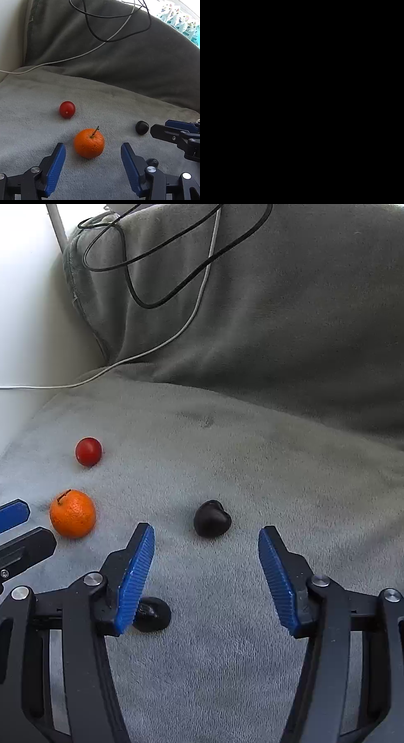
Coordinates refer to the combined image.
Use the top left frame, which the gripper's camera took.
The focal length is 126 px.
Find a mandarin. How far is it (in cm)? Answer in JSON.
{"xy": [89, 143], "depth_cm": 13.8}
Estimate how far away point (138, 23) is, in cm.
20.8
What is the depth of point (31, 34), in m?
0.212
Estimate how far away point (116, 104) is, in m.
0.240
